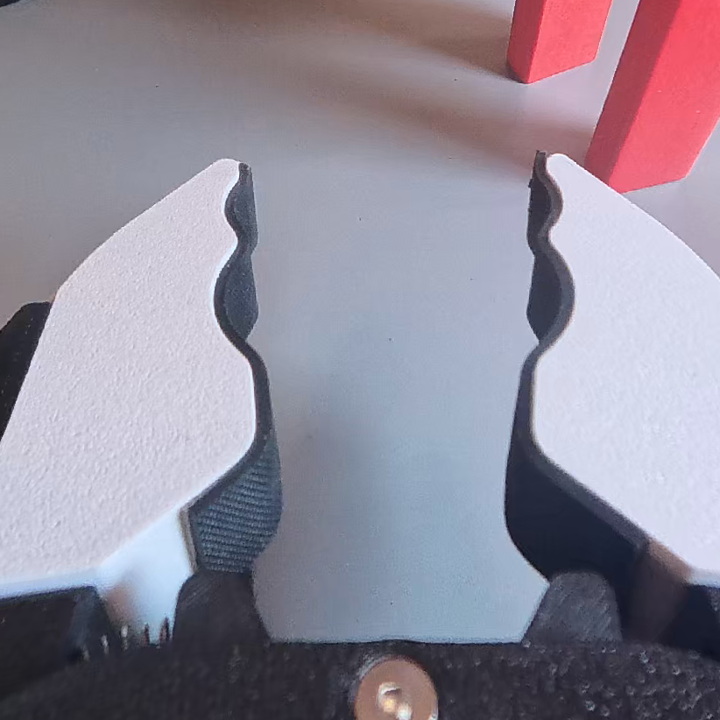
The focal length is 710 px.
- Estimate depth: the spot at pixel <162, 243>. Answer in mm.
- roughly 102 millimeters
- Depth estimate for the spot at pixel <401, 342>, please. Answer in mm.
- roughly 198 millimeters
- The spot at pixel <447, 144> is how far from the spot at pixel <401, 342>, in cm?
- roughly 7.1 centimeters
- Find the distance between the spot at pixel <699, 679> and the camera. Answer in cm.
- roughly 5.6 centimeters
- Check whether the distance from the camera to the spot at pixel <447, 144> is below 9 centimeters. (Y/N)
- N
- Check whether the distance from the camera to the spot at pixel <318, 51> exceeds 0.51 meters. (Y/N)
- N
